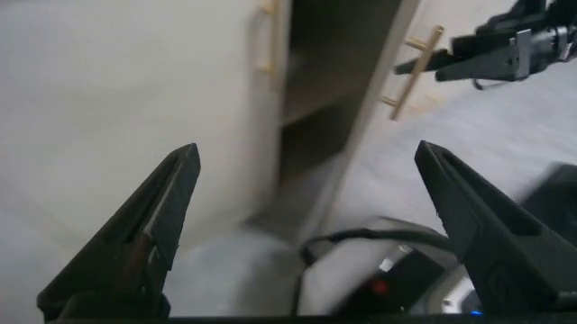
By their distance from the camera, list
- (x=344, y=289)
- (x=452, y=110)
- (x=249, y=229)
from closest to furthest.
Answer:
(x=344, y=289) → (x=249, y=229) → (x=452, y=110)

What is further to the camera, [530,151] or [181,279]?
[530,151]

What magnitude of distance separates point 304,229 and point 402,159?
0.44m

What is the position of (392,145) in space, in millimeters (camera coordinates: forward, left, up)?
(1060, -379, 74)

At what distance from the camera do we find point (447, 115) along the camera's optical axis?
116.8 centimetres

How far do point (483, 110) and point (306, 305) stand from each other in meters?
1.13

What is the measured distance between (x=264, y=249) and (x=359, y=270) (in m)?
0.31

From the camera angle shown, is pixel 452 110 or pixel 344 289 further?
pixel 452 110

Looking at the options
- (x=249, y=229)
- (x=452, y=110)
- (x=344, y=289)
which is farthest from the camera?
(x=452, y=110)

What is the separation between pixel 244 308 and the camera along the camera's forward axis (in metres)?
0.76

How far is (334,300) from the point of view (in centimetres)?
59.1

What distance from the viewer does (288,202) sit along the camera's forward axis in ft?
3.04

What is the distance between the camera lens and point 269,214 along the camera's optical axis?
0.90 meters

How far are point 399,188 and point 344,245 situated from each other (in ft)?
1.45

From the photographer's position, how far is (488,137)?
1.17 metres

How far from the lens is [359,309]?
582mm

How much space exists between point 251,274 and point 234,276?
0.153ft

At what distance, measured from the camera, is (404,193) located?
0.99m

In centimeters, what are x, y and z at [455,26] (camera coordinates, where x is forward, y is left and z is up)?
(59.8, -34.5, 28.6)

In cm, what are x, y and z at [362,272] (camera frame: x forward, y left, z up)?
(62.2, -16.0, -22.6)

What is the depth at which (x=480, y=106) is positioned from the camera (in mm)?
1228

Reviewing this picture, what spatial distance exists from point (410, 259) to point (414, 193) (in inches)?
16.02
